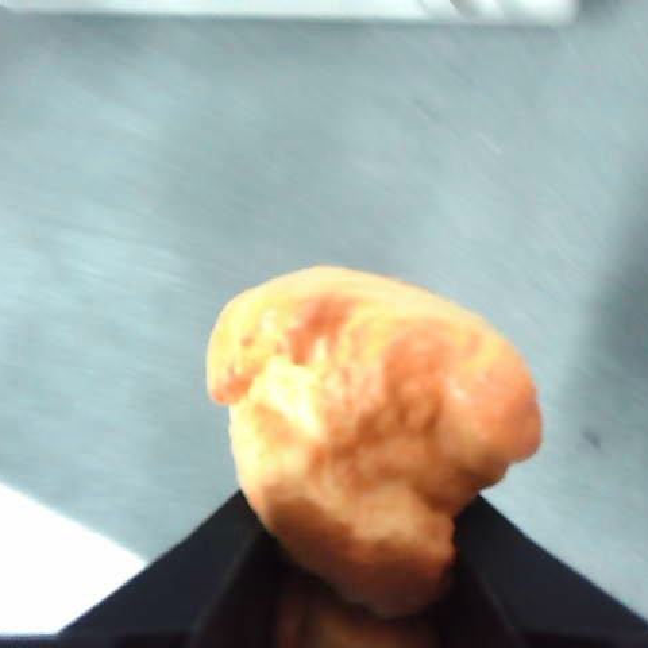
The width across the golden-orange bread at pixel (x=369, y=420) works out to 4.5 cm.
